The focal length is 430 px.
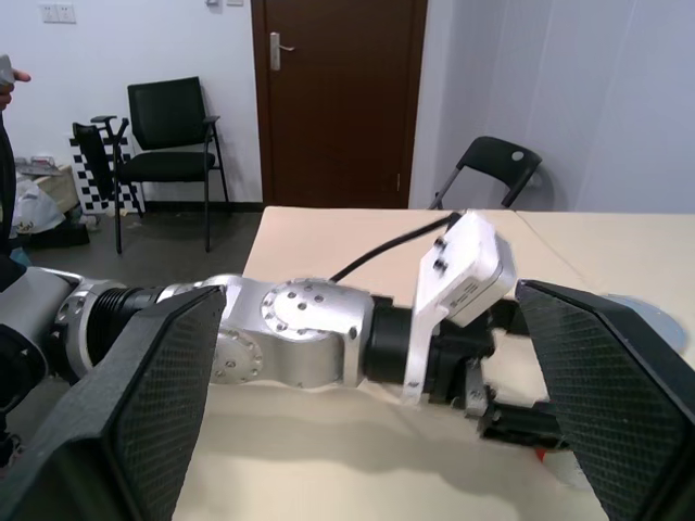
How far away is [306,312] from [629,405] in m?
0.189

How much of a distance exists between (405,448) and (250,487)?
4.25 inches

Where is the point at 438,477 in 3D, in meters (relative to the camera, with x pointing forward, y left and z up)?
(0.278, -0.063, -0.143)

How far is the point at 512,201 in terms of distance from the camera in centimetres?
132.7

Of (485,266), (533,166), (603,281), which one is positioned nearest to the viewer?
(485,266)

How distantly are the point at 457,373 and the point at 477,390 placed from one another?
1.3cm

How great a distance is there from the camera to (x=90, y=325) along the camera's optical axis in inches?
10.21

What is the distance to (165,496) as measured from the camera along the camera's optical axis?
0.227 ft

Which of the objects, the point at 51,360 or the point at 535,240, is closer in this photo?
the point at 51,360

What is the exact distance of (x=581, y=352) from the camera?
0.078 metres

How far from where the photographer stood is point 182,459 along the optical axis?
7.4 centimetres

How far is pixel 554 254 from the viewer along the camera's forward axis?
1.997 feet

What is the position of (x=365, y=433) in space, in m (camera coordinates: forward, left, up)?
(0.311, -0.017, -0.127)

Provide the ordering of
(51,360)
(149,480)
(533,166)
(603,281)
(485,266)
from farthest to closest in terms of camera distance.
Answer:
(533,166) > (603,281) > (51,360) > (485,266) > (149,480)

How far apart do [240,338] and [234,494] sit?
0.112 metres

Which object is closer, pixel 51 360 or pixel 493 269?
pixel 493 269

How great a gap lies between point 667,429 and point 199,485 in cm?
28.8

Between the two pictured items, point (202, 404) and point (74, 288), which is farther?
point (74, 288)

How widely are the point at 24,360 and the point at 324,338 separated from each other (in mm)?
176

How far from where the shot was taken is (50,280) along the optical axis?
0.278 metres

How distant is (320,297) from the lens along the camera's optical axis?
0.824 feet

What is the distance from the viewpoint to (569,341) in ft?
0.267

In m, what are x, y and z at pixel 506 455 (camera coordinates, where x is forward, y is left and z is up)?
(0.292, -0.113, -0.135)
